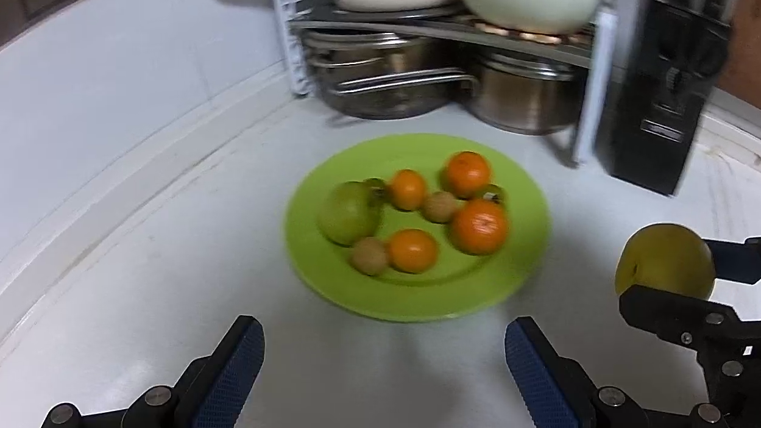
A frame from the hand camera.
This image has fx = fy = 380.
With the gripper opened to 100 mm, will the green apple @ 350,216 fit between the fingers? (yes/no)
Yes
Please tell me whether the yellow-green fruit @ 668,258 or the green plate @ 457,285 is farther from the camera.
The green plate
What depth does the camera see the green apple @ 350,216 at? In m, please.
About 0.276 m
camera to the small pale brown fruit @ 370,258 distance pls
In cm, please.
About 26.7 cm
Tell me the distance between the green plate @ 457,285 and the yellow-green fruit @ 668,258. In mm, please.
About 153 mm
